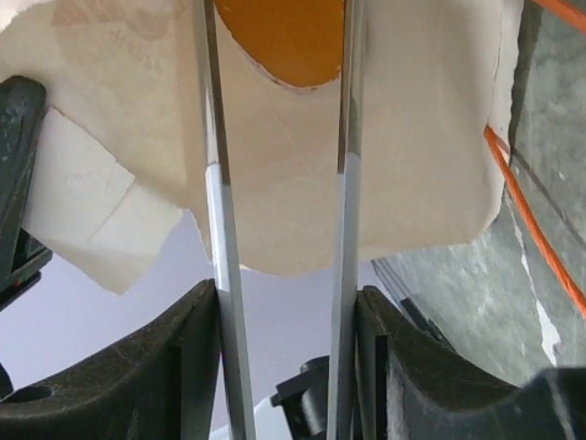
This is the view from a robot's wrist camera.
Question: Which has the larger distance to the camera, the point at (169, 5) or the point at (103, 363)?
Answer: The point at (169, 5)

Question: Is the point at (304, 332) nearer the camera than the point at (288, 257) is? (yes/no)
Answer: No

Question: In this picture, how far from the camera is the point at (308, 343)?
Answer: Around 81.5 cm

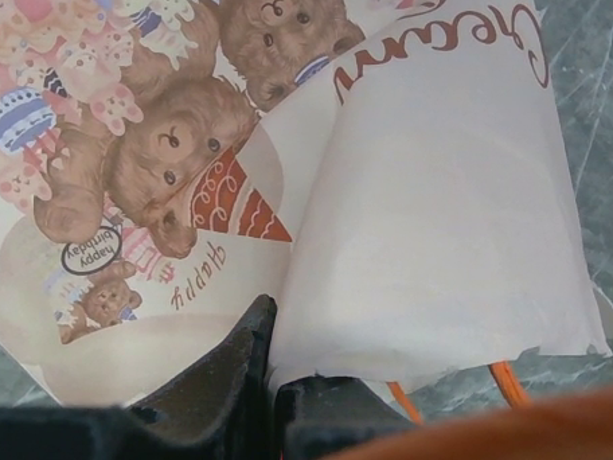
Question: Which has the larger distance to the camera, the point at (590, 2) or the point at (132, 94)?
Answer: The point at (590, 2)

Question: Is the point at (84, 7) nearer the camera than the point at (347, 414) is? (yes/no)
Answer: No

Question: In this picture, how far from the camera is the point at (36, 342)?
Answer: Around 26.9 cm

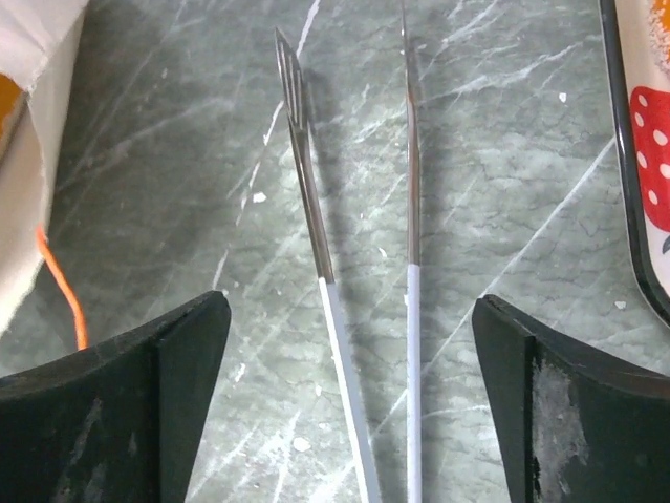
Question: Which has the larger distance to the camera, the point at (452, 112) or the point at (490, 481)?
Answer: The point at (452, 112)

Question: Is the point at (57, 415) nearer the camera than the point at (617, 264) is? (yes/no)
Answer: Yes

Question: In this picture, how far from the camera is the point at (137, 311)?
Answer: Around 29.5 cm

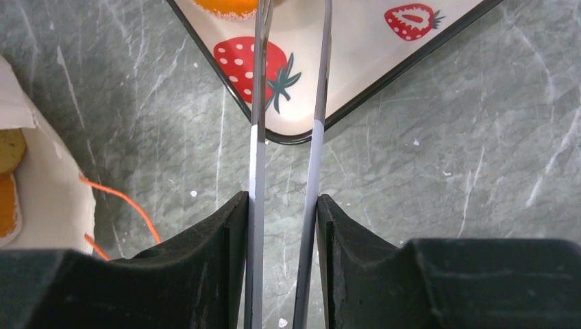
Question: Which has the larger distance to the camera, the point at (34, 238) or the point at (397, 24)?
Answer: The point at (34, 238)

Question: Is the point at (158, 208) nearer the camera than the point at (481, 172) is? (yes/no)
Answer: No

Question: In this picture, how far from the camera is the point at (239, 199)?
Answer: Around 13.1 cm

